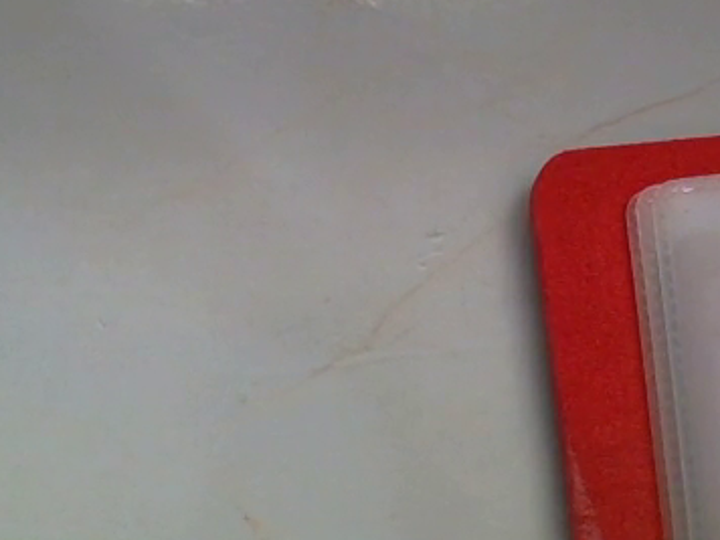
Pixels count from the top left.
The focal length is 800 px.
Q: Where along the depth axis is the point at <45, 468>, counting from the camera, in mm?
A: 95
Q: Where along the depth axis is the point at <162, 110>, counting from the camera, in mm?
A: 102
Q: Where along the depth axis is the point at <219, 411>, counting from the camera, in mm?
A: 97
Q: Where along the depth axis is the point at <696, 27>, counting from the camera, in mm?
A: 110
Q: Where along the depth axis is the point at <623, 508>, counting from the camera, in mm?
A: 97
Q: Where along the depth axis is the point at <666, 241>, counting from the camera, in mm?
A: 104
